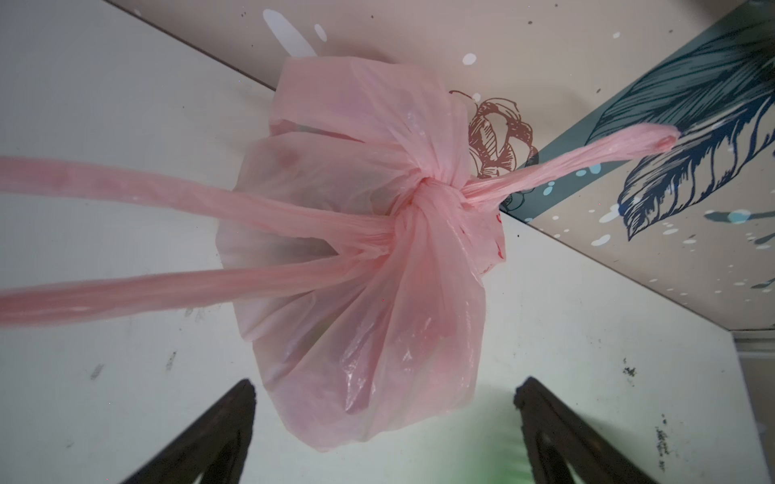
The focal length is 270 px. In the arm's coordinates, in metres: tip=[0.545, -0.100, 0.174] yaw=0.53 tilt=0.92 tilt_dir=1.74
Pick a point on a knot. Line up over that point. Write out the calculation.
Knot: pixel (434, 197)
Spot straight below the gripper: (343, 378)
Gap right in the image ≈ 0.037 m
Gap up in the image ≈ 0.089 m
Image right, in the arm's axes = (cos(yaw), sin(yaw)) = (cos(0.53), sin(0.53)) = (0.863, 0.506)
Image up, in the arm's axes = (-sin(yaw), cos(yaw)) = (-0.506, 0.863)
Move = gap right × image right + gap up × image up = 0.037 × (0.863, 0.506) + 0.089 × (-0.506, 0.863) = (-0.013, 0.096) m
New position = tip + move = (0.545, -0.100) + (-0.013, 0.096) = (0.532, -0.004) m
Length of the move = √((-0.013)² + 0.096²) = 0.097 m
Lined up before moving (within 0.02 m)? 0.097 ≥ 0.02, so no
